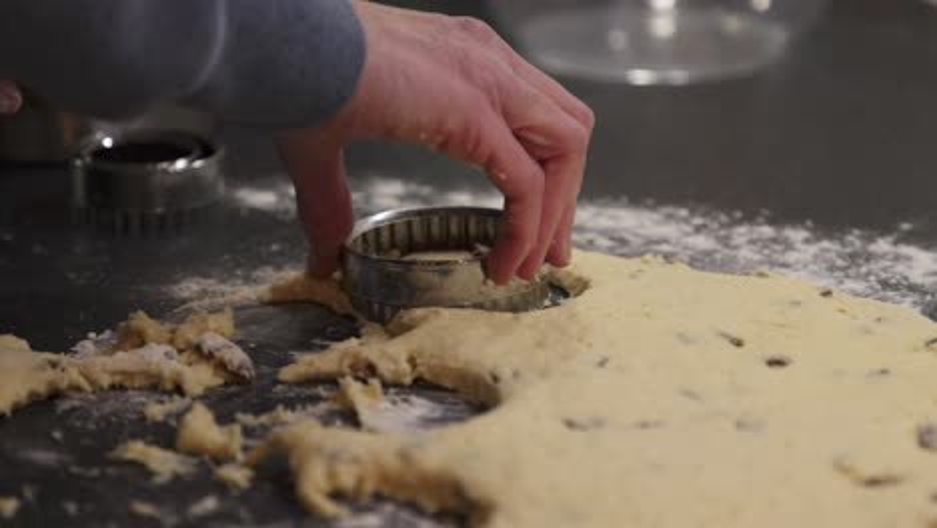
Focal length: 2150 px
The spot at column 167, row 359 sits 0.700 m from the camera.
Along the camera's viewing axis, the spot at column 135, row 429 is 0.668 m out.
In camera coordinates, the round cookie cutter seen at column 429, row 265 has a depth of 0.725 m.
The depth of the spot at column 27, row 53 is 0.631 m.
The picture puts the spot at column 227, row 435 at a depth of 0.650 m.
